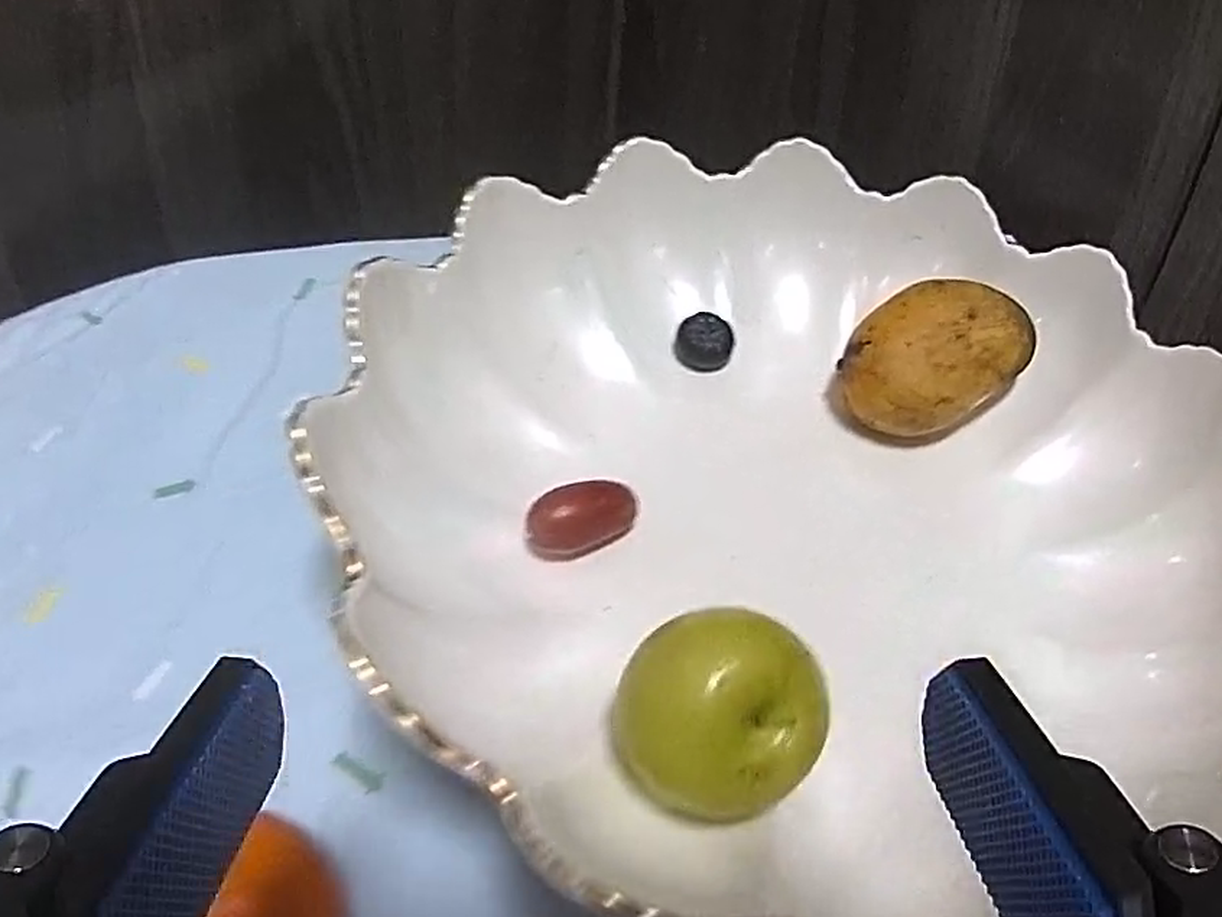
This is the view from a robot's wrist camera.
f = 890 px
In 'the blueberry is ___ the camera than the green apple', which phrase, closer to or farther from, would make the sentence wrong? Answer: closer to
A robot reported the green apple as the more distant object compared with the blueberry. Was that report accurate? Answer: no
